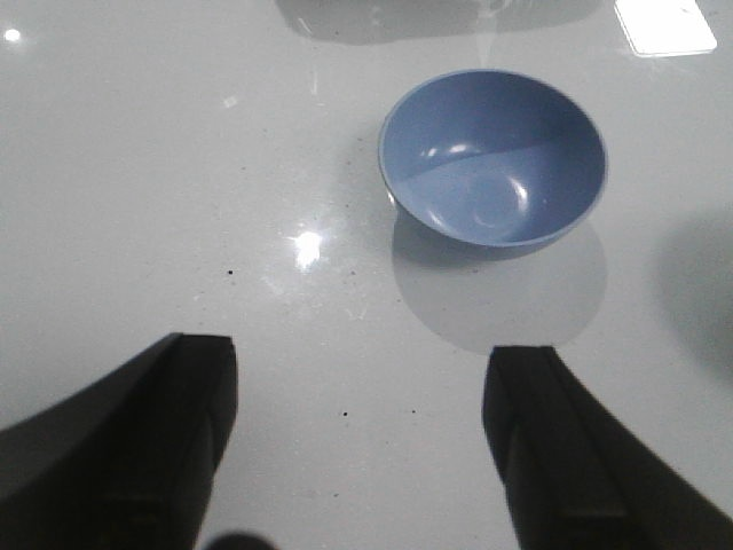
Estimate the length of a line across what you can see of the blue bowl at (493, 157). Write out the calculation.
Real size ≈ 13.0 cm
Edge pixels: (378, 148), (605, 169)
Size in the image = sqrt((605 - 378)^2 + (169 - 148)^2) = 228 px
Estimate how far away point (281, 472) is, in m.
0.297
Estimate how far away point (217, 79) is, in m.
0.435
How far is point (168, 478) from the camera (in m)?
0.079
